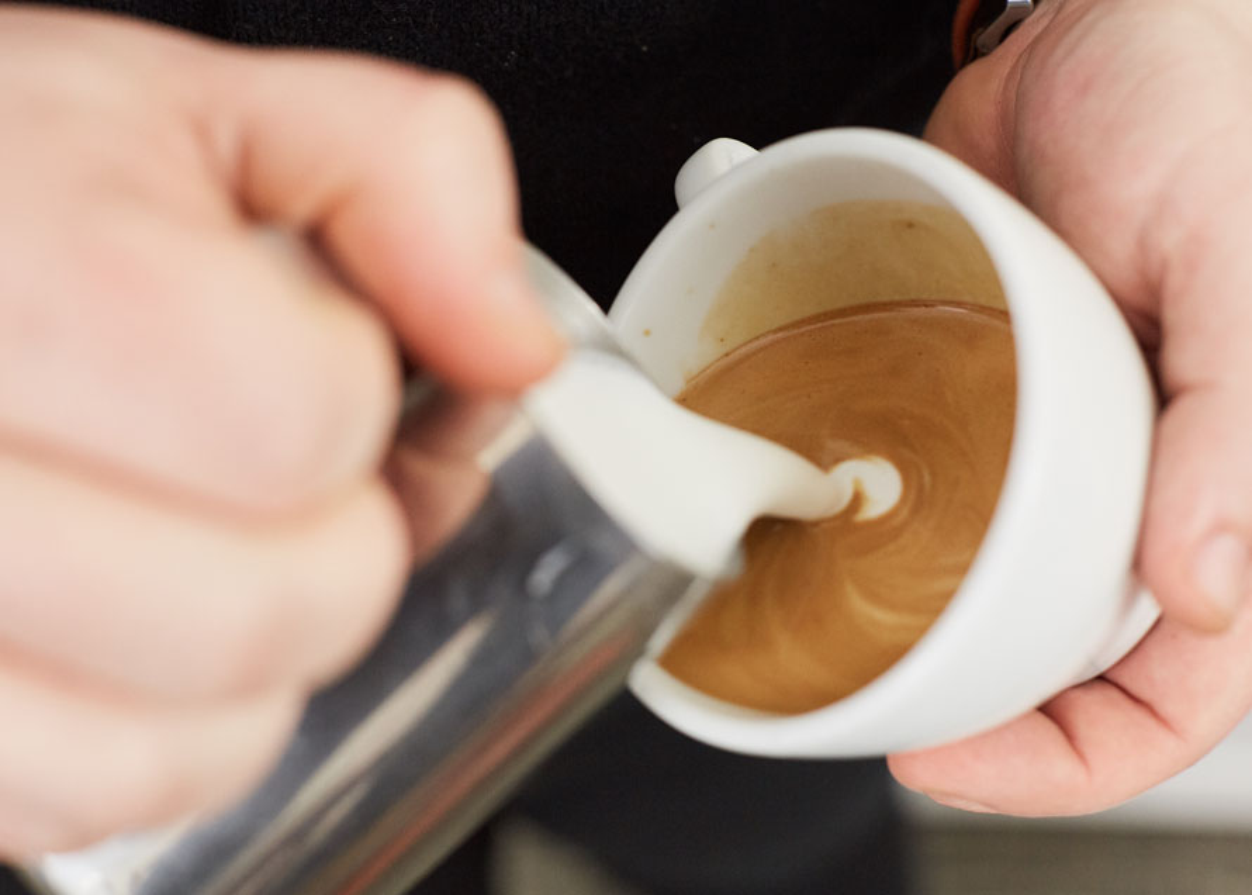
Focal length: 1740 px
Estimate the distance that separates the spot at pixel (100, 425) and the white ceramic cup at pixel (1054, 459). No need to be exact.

127 mm

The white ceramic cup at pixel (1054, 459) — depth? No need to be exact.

239 mm

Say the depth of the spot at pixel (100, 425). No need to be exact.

181 mm

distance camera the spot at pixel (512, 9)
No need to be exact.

347 mm

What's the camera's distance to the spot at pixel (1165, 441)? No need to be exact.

268 mm

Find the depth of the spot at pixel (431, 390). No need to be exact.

217 mm

